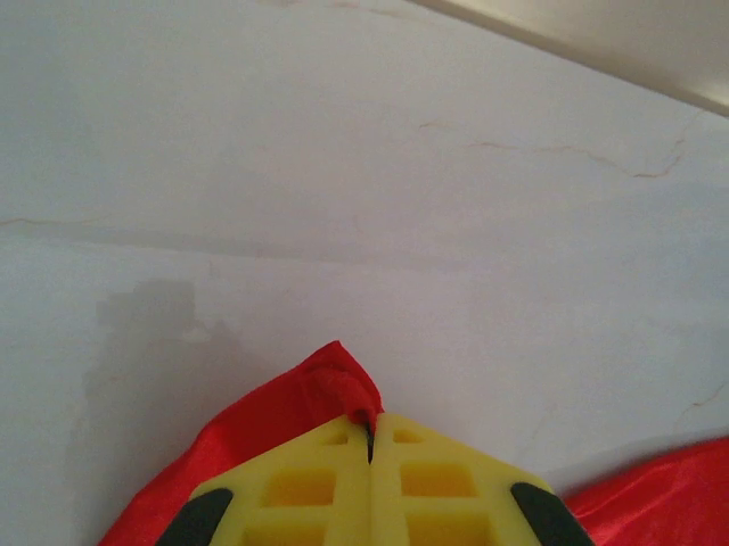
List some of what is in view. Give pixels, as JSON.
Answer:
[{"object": "t-shirt", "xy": [330, 387]}]

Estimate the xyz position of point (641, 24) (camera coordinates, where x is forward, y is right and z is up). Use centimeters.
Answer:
(26.4, 16.5, 14.8)

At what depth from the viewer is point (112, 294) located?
0.171m

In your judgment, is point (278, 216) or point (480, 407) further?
point (480, 407)

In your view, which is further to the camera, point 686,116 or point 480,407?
point 686,116

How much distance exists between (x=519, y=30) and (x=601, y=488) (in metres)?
0.285

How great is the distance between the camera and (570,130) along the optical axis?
0.284m

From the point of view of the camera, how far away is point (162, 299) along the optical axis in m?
0.178

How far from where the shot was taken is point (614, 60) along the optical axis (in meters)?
0.301

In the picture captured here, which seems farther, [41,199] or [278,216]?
[278,216]

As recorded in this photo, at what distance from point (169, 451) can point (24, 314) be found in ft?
0.240

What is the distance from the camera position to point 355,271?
21.5cm

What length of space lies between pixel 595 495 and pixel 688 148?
0.864ft

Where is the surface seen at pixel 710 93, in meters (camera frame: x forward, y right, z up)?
(0.341, 0.265, 0.138)

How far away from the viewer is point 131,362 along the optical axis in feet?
0.565

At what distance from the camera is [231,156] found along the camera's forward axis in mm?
194

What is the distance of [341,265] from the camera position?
212 mm

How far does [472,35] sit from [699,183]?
226 millimetres
